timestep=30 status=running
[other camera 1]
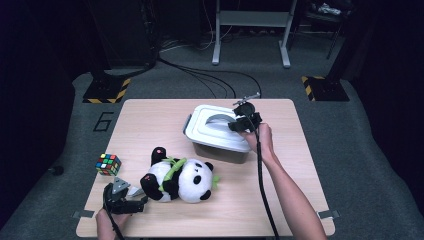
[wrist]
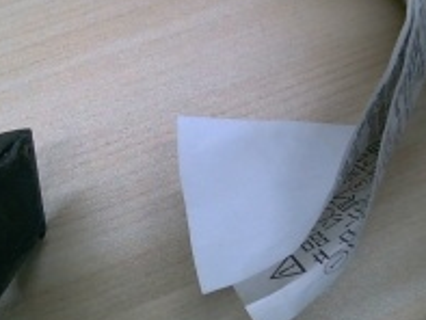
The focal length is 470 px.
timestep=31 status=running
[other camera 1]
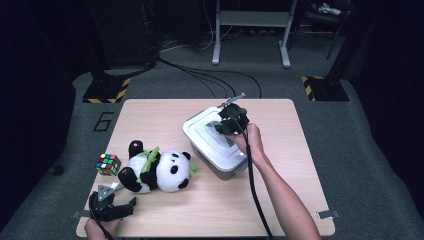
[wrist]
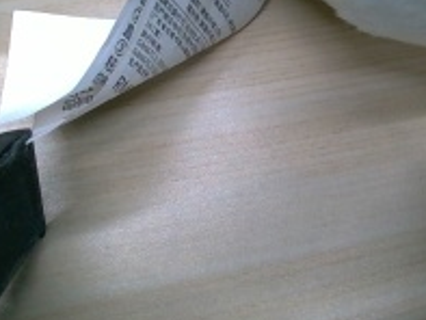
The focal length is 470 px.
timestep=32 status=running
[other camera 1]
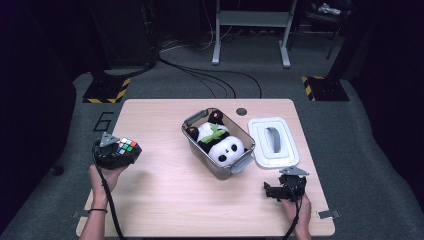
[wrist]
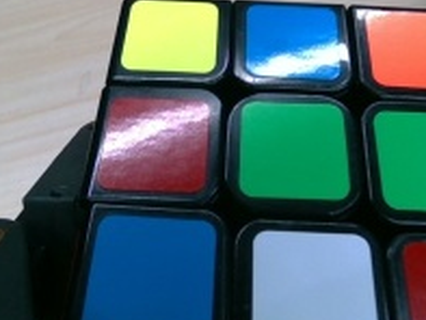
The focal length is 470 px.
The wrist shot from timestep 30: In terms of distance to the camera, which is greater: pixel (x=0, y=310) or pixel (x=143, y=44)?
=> pixel (x=143, y=44)
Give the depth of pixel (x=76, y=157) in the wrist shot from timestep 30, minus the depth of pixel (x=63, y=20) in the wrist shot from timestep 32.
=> -0.175 m
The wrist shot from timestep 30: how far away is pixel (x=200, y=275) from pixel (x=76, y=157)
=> 0.037 m
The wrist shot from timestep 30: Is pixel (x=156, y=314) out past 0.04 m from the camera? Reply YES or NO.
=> YES
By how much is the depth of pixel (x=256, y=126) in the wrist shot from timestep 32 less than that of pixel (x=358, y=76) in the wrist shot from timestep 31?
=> 0.038 m
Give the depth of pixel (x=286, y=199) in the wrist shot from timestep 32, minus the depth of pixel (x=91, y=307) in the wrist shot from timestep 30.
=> -0.025 m
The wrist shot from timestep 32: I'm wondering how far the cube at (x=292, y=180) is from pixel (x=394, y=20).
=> 0.039 m
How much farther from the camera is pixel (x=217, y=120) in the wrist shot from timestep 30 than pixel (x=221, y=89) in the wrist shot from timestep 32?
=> 0.027 m
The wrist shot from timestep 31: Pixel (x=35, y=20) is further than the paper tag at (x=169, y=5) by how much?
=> 0.026 m
